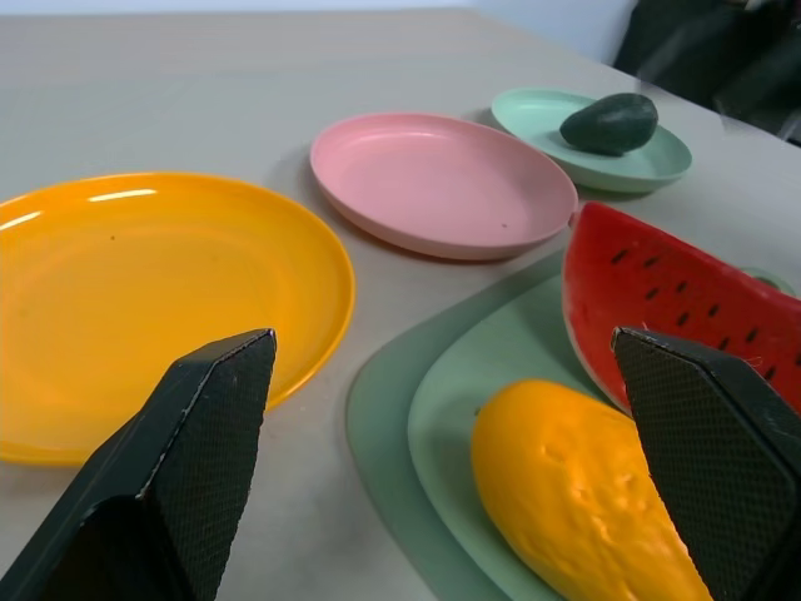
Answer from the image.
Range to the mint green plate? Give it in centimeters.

45.0 cm

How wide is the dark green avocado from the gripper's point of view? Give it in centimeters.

5.2 cm

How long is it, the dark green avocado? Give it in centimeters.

7.7 cm

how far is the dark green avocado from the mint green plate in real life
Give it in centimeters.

6.1 cm

